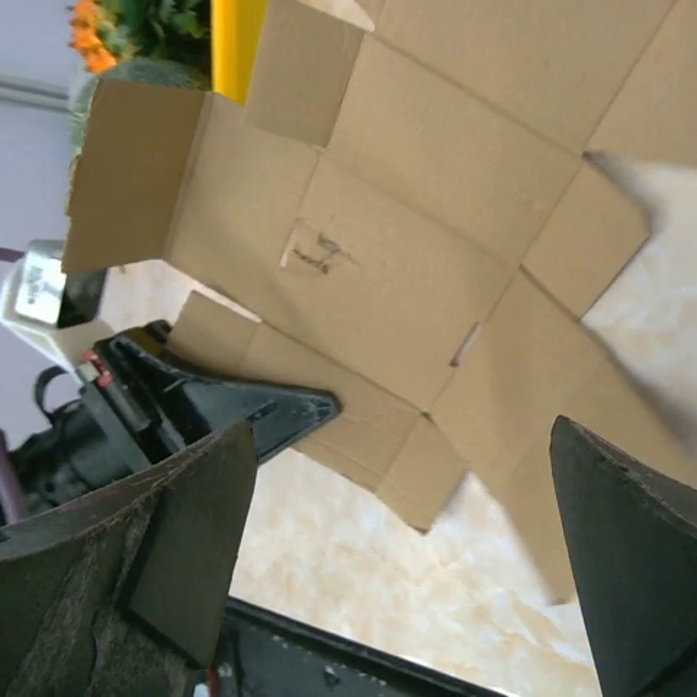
Is the horizontal gap from the green netted melon to the left edge bigger than half the image width? Format: JSON
Answer: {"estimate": "no"}
In normalised coordinates running from -1 at the left edge to +1 at the right edge, is the green netted melon's horizontal coordinate negative or positive? Format: JSON
Answer: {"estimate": "negative"}
